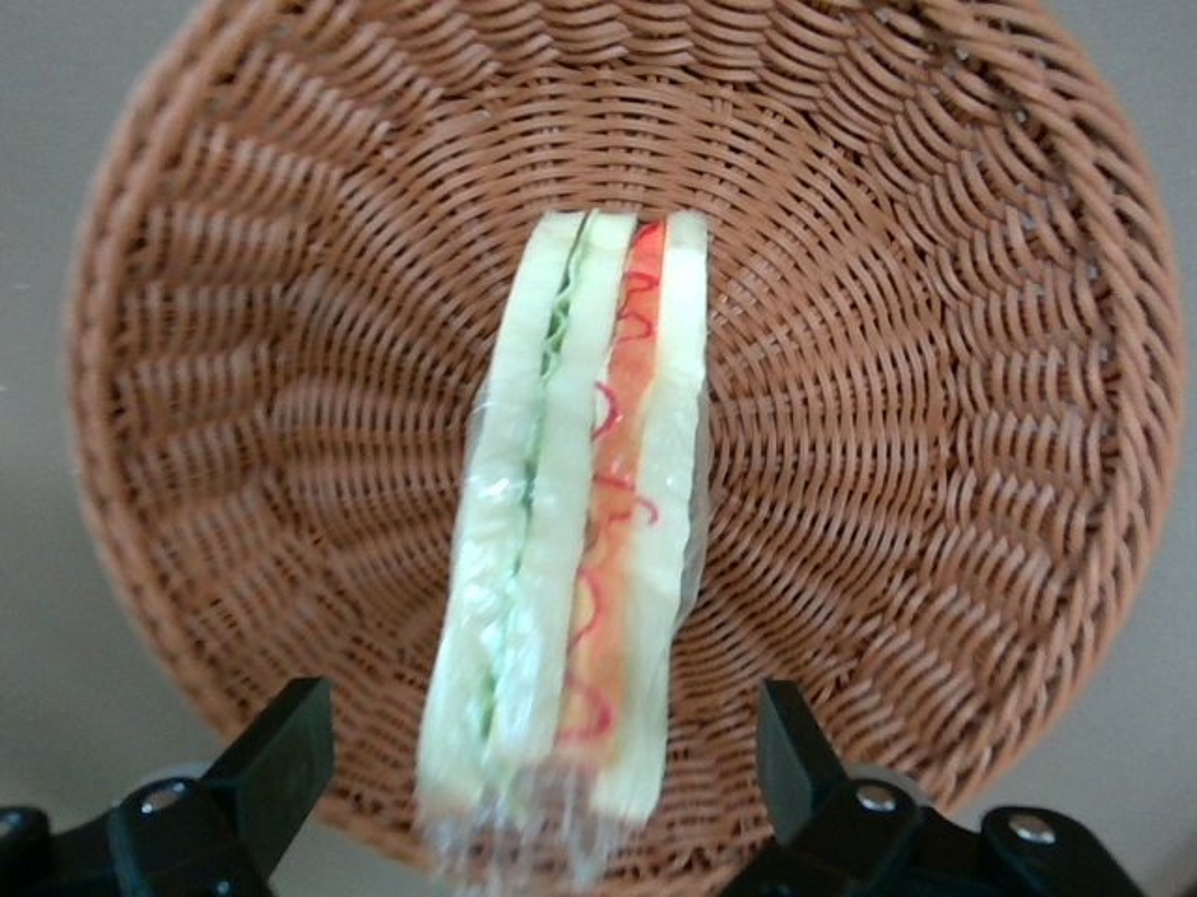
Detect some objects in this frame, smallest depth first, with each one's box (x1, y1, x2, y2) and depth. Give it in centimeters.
wrapped sandwich: [417, 211, 707, 854]; 15.0 cm
brown wicker basket: [67, 0, 1182, 895]; 22.5 cm

